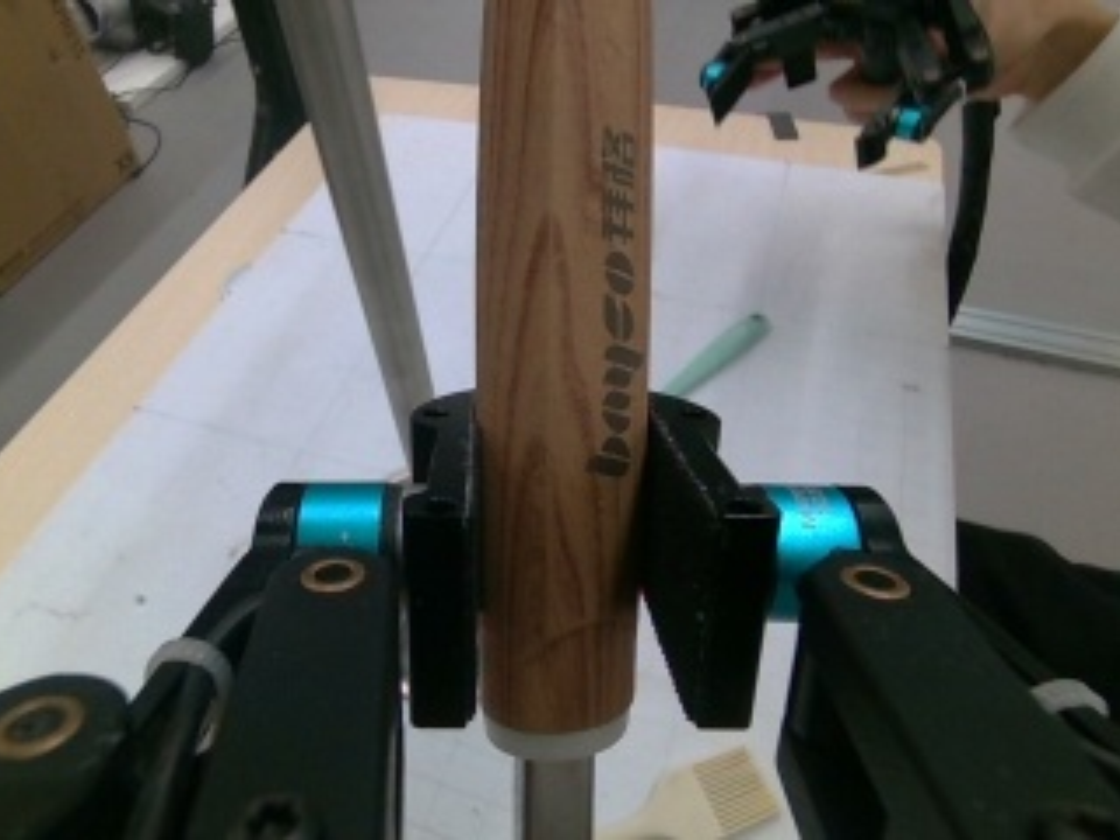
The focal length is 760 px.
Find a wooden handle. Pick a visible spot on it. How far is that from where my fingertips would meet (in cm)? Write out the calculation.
Where the fingertips would meet: at (553, 462), depth ≈ 11.2 cm
Wooden handle: at (568, 68), depth ≈ 8.4 cm
Ahead = object depth - fingertip depth = 8.4 - 11.2 = -2.8 cm
Right of the fingertips ≈ -0.1 cm
Down from the fingertips ≈ -4.6 cm
Straight-line distance = √(ahead² + right² + down²) = √((-2.8)² + (-0.1)² + (-4.6)²) = 5.4 cm
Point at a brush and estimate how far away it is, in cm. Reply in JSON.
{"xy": [712, 799], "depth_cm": 32.5}
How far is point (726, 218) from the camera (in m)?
0.59
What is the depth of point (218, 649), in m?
0.07
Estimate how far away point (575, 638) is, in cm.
9.2
